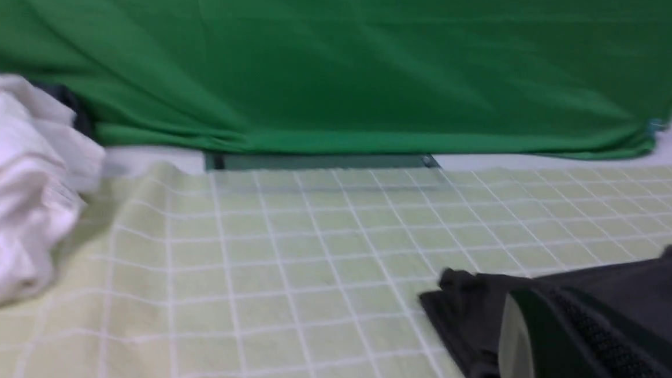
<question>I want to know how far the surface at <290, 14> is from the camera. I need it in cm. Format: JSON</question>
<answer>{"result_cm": 60.0}</answer>
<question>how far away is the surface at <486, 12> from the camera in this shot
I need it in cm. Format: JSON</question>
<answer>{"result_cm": 65.1}</answer>
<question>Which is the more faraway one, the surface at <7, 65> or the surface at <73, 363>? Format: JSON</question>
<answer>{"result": "surface at <7, 65>"}</answer>
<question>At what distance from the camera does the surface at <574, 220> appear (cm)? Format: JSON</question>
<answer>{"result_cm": 61.8}</answer>
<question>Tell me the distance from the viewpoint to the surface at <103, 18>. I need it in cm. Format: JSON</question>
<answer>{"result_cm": 56.2}</answer>
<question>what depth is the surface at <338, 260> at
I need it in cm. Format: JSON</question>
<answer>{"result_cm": 49.4}</answer>
